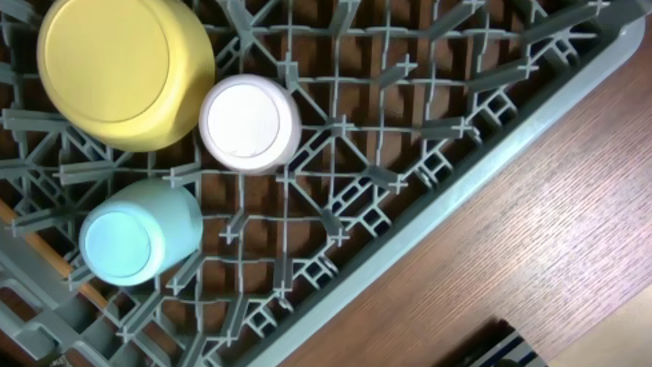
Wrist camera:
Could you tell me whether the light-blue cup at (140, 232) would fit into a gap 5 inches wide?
Yes.
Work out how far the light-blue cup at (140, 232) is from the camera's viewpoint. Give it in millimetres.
278
